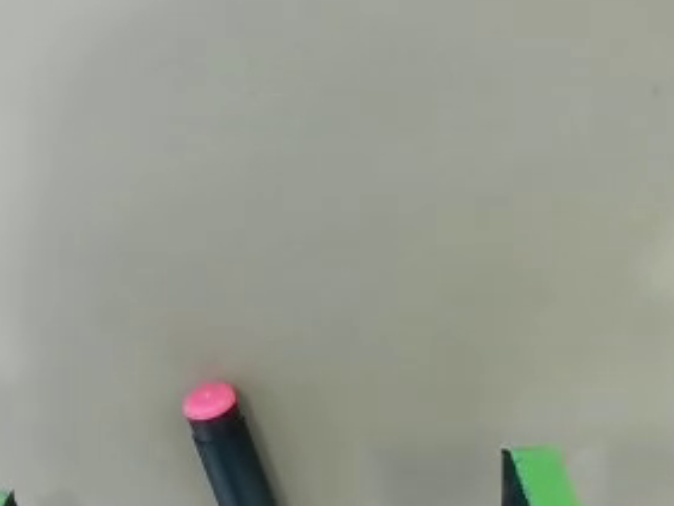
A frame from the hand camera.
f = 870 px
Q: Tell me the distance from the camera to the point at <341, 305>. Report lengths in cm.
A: 14.7
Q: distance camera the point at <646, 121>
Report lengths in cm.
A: 13.8
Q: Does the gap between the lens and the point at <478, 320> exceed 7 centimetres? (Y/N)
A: Y
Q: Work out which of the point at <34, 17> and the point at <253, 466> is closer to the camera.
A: point at <34, 17>
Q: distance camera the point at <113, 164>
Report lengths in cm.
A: 13.6
